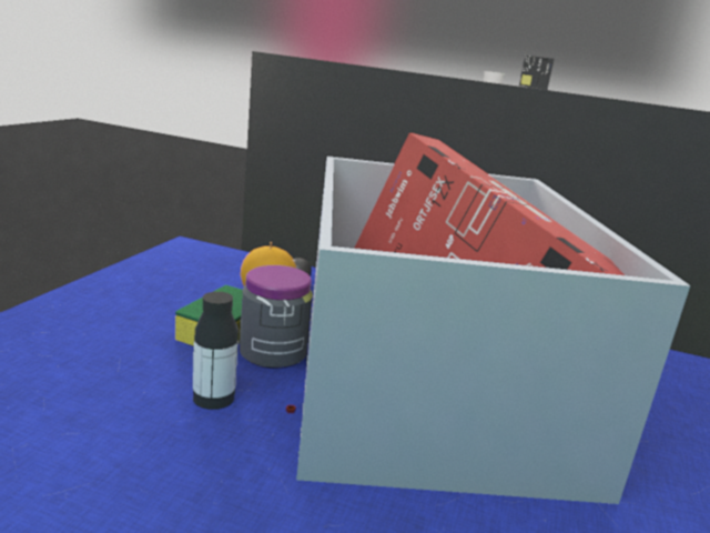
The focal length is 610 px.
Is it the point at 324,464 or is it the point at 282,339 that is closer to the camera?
the point at 324,464

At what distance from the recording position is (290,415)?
64.0 centimetres

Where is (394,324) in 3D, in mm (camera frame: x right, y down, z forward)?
(32, 47, 498)

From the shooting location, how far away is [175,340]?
2.503 ft

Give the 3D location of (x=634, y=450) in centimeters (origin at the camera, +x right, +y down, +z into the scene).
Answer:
(25.0, 16.5, 54.7)

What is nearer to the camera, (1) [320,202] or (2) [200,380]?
(2) [200,380]

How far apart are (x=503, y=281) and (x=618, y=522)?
253mm

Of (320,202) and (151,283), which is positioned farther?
(320,202)

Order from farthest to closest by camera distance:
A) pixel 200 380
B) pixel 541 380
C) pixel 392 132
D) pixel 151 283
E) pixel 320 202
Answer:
pixel 320 202
pixel 392 132
pixel 151 283
pixel 200 380
pixel 541 380

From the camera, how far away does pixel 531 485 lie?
1.831 ft

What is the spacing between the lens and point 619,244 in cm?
59.7

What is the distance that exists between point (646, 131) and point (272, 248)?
688mm

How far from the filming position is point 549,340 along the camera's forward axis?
1.662 ft

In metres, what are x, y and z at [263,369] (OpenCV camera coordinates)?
(-0.108, 0.121, 0.722)

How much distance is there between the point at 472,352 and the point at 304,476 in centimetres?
18.9

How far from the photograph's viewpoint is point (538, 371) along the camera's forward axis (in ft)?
1.695

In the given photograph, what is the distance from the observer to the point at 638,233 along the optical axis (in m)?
1.124

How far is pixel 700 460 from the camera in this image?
0.649 meters

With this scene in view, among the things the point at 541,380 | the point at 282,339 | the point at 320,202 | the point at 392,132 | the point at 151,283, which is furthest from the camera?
the point at 320,202

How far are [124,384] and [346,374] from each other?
0.933ft

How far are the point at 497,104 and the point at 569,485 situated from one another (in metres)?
0.768

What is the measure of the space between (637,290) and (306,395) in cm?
28.5

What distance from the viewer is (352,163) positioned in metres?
0.844
